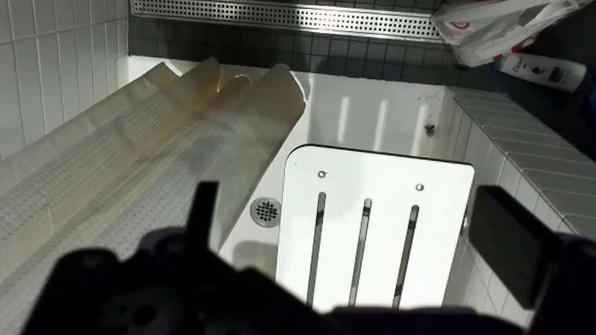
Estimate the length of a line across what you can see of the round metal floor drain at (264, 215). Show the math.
Actual size ≈ 11.0 cm
Opposite edges: (263, 227), (266, 196)
Size in pixels = √((266 - 263)² + (227 - 196)²) = 31 px
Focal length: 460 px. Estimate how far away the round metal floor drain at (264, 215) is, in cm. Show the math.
Distance = focal length · actual size / size in pixels = 460 · 11.0 / 31 = 163.2 cm
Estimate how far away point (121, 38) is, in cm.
134.4
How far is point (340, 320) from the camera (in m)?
0.090
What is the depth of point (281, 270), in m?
1.016
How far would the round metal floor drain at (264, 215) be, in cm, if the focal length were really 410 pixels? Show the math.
Distance = focal length · actual size / size in pixels = 410 · 11.0 / 31 = 145.5 cm
